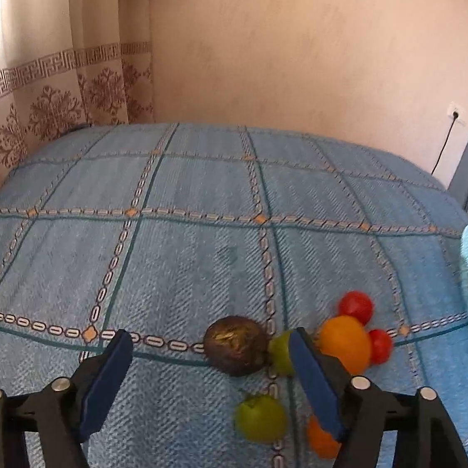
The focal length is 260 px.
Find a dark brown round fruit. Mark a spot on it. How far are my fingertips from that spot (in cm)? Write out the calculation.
Where the fingertips would meet: pixel (210, 331), depth ≈ 13.1 cm
Dark brown round fruit: pixel (235, 341), depth ≈ 14.3 cm
Ahead = object depth - fingertip depth = 14.3 - 13.1 = 1.2 cm
Right of the fingertips ≈ 1.4 cm
Down from the fingertips ≈ 1.0 cm
Total distance = sqrt(ahead^2 + right^2 + down^2) = sqrt(1.2^2 + 1.4^2 + 1.0^2) = 2.1 cm
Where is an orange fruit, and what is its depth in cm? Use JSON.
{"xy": [343, 336], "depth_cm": 14.1}
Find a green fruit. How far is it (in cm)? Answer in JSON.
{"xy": [260, 418], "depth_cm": 11.5}
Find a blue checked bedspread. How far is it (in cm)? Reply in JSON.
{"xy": [156, 232], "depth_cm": 22.4}
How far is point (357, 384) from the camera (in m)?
0.066
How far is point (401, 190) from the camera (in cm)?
30.6
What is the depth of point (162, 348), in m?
0.157
